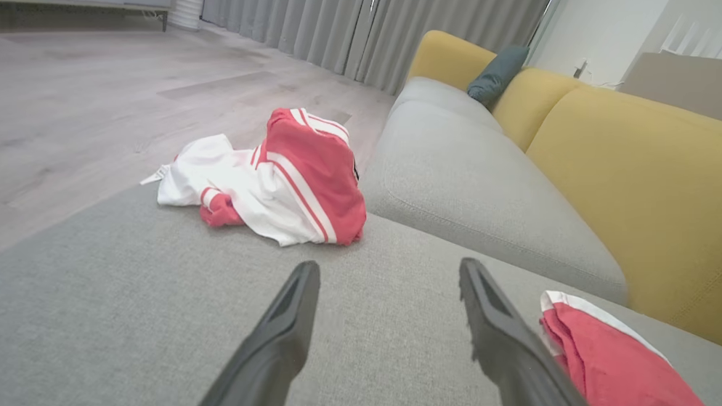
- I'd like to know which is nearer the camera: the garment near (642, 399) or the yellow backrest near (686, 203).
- the garment
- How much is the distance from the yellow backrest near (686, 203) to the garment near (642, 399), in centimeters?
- 64.4 centimeters
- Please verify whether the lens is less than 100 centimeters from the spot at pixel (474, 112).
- no
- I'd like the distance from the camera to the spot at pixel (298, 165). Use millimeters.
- 342 millimeters
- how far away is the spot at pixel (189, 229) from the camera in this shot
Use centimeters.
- 32.6 centimeters
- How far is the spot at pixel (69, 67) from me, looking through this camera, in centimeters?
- 158.9 centimeters
